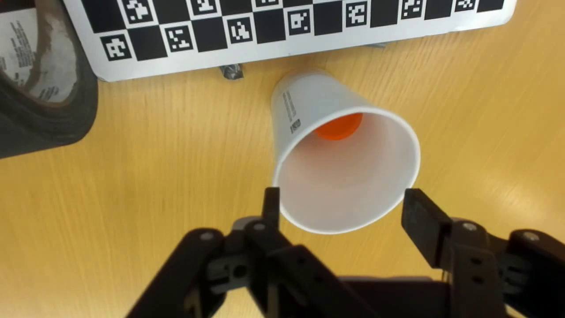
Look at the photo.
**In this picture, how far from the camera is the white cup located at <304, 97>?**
~7.8 inches

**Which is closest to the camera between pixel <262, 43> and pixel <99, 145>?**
pixel <262, 43>

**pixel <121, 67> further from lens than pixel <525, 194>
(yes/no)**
no

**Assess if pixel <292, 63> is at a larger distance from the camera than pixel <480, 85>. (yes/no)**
no

